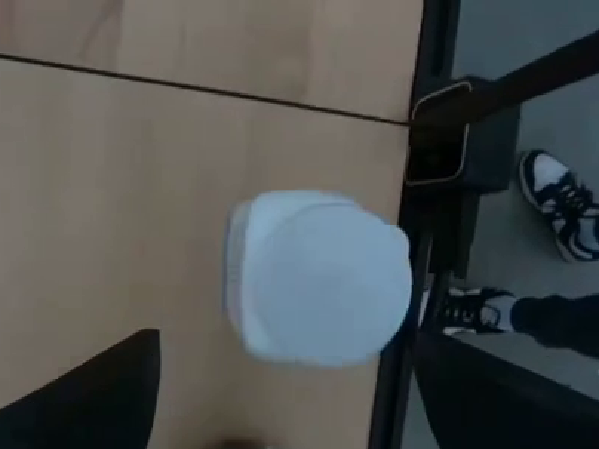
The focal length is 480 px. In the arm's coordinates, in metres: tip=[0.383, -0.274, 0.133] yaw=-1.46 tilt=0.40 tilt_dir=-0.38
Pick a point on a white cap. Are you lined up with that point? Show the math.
White cap: at (319, 277)
Going straight down, the gripper lands at: (287, 350)
Offset right in the picture ≈ 0.007 m
Offset up in the picture ≈ 0.017 m
Picture right, in the arm's axes = (cos(yaw), sin(yaw)) = (cos(-1.46), sin(-1.46)) = (0.111, -0.994)
Picture up, in the arm's axes = (-sin(yaw), cos(yaw)) = (0.994, 0.111)
Move = offset right × picture right + offset up × picture up = 0.007 × (0.111, -0.994) + 0.017 × (0.994, 0.111) = (0.018, -0.005) m
Goal = tip + move = (0.383, -0.274) + (0.018, -0.005) = (0.401, -0.279) m
Distance to move = √(0.018² + (-0.005)²) = 0.019 m
Lined up (within 0.02 m)? 0.019 < 0.02, so yes
